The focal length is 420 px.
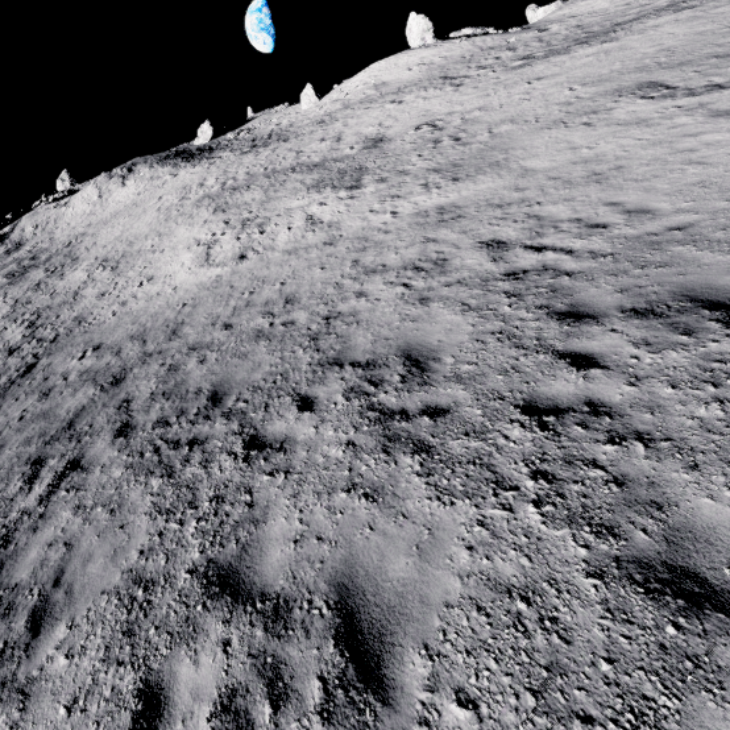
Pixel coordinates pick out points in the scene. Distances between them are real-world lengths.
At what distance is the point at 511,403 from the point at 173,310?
1313cm

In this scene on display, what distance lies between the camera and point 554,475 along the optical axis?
4.20 metres

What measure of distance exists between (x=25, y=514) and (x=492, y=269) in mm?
9573

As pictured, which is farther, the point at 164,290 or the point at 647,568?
the point at 164,290

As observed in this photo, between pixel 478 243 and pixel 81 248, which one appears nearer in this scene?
pixel 478 243

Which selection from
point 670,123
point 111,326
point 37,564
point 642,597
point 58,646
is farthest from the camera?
point 111,326

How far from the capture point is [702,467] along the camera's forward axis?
372 cm

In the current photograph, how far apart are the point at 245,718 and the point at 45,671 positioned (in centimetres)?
259

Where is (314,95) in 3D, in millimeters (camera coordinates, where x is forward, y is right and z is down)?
(50696, -6196, -33163)

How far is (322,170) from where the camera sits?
23714 millimetres

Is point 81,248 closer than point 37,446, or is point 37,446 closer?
point 37,446

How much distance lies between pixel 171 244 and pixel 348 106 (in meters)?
24.6

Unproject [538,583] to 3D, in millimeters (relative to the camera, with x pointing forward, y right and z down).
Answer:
(3444, 1395, 1745)

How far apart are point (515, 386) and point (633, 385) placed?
1.29 meters

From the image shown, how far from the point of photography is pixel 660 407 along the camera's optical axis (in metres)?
4.40

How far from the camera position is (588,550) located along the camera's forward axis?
3.51 m

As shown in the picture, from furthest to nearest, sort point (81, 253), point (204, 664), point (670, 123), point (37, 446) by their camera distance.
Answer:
point (81, 253) → point (670, 123) → point (37, 446) → point (204, 664)

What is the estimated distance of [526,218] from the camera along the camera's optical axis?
1017 centimetres

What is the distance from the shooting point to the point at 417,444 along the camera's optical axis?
17.2ft

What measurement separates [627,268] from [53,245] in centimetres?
4510

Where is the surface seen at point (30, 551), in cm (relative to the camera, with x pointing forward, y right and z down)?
(622, -484, 269)

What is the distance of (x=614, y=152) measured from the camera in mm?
11409

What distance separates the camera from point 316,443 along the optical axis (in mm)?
5984
